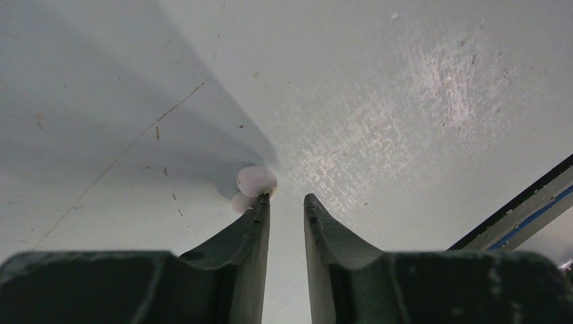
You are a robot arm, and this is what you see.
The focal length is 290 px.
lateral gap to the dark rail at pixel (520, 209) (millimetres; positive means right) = 270
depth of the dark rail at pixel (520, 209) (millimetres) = 333
